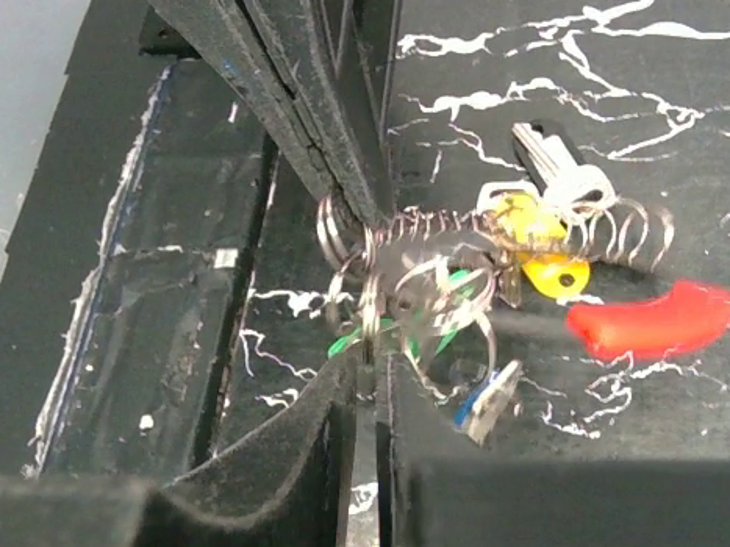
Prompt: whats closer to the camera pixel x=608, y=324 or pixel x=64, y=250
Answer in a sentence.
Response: From the camera's viewpoint, the closer of pixel x=608, y=324 and pixel x=64, y=250 is pixel x=608, y=324.

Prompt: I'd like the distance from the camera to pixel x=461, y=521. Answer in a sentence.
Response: Pixel x=461, y=521 is at a depth of 37 mm.

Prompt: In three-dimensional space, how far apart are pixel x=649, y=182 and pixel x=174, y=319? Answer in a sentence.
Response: The distance of pixel x=649, y=182 from pixel x=174, y=319 is about 201 mm.

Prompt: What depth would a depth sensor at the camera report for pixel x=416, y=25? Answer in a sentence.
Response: Pixel x=416, y=25 has a depth from the camera of 323 mm.

